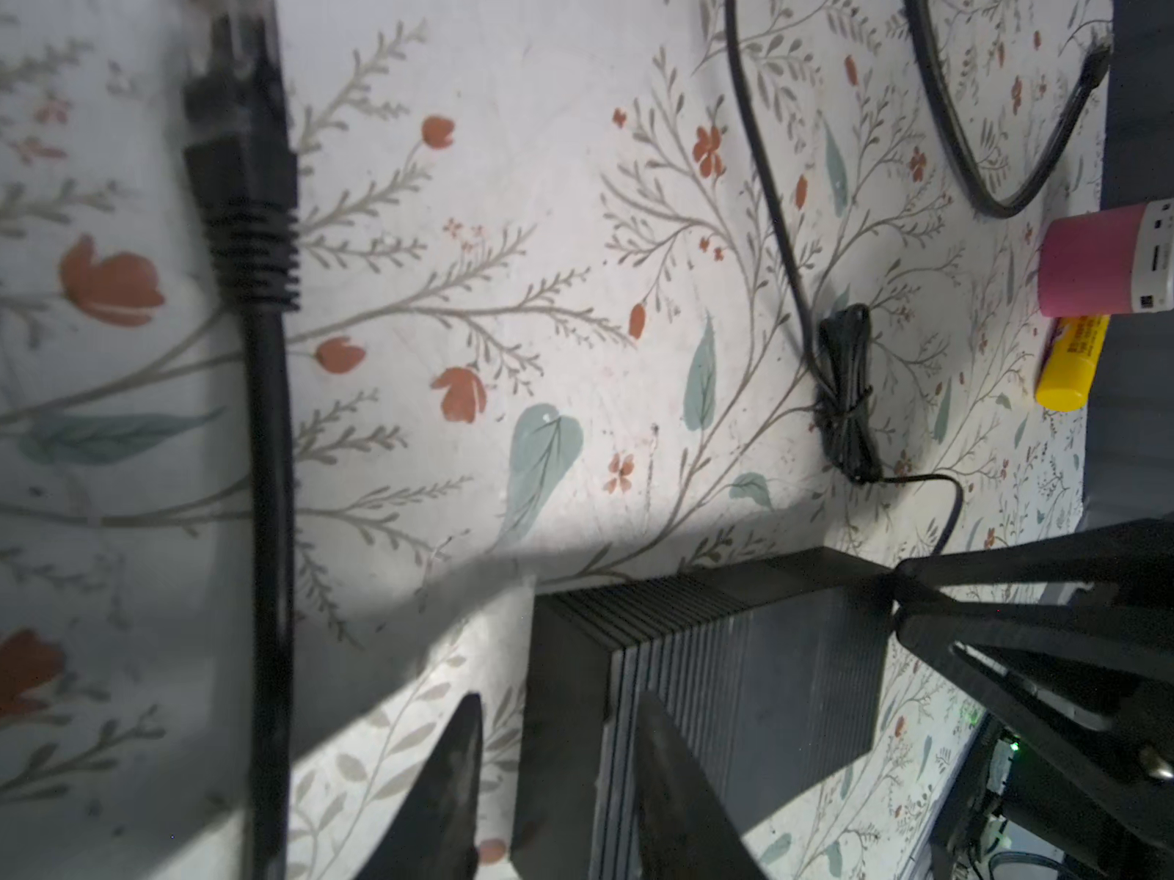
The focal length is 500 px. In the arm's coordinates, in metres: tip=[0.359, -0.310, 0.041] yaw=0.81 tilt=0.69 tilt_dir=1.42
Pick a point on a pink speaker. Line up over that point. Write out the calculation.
Pink speaker: at (1111, 254)
Where the gripper would land: (489, 665)
Gap right in the image ≈ 0.400 m
Gap up in the image ≈ 0.135 m
Image right, in the arm's axes = (cos(yaw), sin(yaw)) = (cos(0.81), sin(0.81)) = (0.689, 0.724)
Image up, in the arm's axes = (-sin(yaw), cos(yaw)) = (-0.724, 0.689)
Move = gap right × image right + gap up × image up = 0.400 × (0.689, 0.724) + 0.135 × (-0.724, 0.689) = (0.178, 0.383) m
Target = tip + move = (0.359, -0.310) + (0.178, 0.383) = (0.537, 0.073) m
Length of the move = √(0.178² + 0.383²) = 0.422 m
Lined up before the move (within 0.02 m)? 0.422 ≥ 0.02, so no
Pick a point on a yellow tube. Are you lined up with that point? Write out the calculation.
Yellow tube: at (1067, 374)
Where the gripper would land: (489, 665)
Gap right in the image ≈ 0.432 m
Gap up in the image ≈ 0.070 m
Image right, in the arm's axes = (cos(yaw), sin(yaw)) = (cos(0.81), sin(0.81)) = (0.689, 0.724)
Image up, in the arm's axes = (-sin(yaw), cos(yaw)) = (-0.724, 0.689)
Move = gap right × image right + gap up × image up = 0.432 × (0.689, 0.724) + 0.070 × (-0.724, 0.689) = (0.247, 0.361) m
Target = tip + move = (0.359, -0.310) + (0.247, 0.361) = (0.606, 0.051) m
Length of the move = √(0.247² + 0.361²) = 0.437 m
Lined up (within 0.02 m)? 0.437 ≥ 0.02, so no
